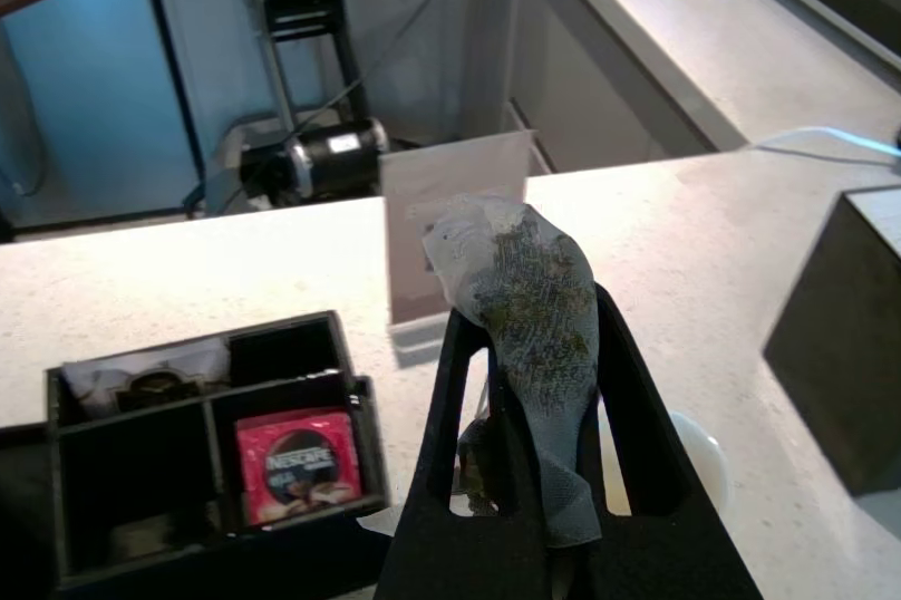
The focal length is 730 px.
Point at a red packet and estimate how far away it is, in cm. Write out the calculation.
Pixel: (298, 444)
Edges: (242, 472), (355, 455)
Apparent span = sqrt((355 - 242)**2 + (472 - 455)**2) = 114 px
Physical span ~ 6.6 cm
Distance from the camera = focal length * physical span / apparent span = 730 * 6.6 / 114 = 42.3 cm
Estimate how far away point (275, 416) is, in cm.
43.4
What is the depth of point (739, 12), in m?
0.95
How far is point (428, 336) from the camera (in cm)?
55.3
